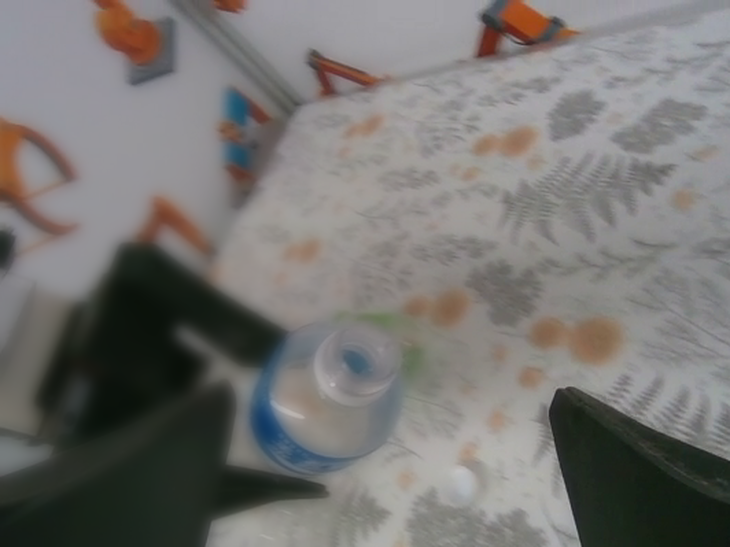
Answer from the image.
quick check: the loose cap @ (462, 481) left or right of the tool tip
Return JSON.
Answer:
{"value": "right"}
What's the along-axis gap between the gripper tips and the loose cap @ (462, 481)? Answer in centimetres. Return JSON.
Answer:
{"value_cm": 9.8}
